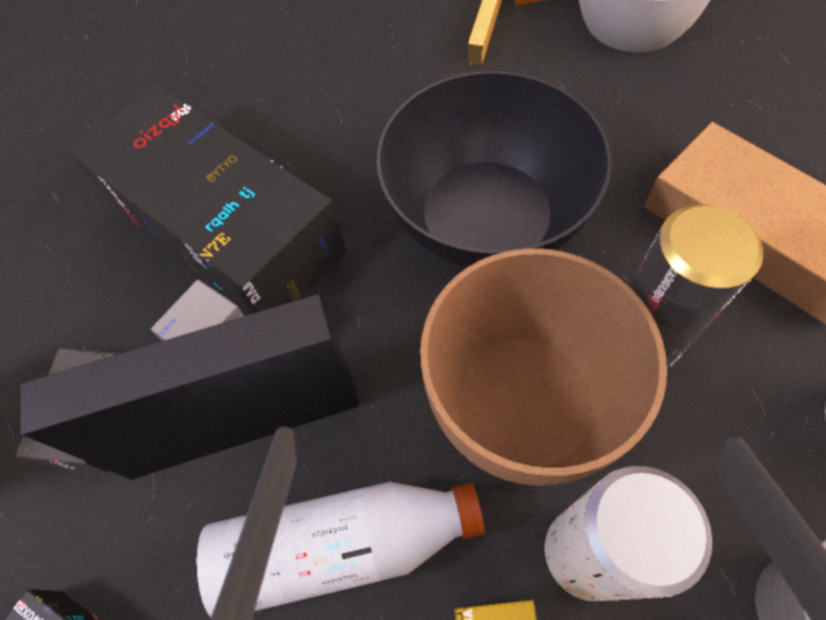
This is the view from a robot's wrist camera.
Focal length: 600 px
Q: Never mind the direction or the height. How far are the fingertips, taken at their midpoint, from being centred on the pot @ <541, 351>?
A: 11.2 cm
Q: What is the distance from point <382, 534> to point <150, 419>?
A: 14.5 cm
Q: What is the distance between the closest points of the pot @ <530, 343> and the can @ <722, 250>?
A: 0.6 cm
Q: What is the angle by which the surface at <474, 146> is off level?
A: 55 deg
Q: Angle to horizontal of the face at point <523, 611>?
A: 1 deg
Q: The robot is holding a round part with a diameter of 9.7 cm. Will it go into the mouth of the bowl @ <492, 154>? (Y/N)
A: Y
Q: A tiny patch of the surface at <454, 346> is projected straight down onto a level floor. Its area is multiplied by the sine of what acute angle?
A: 17 deg
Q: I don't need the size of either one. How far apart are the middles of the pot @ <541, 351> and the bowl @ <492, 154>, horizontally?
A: 15.8 cm
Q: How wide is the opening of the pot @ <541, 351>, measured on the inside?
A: 12.9 cm
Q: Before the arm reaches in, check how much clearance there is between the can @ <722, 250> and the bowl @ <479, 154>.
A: 4.6 cm
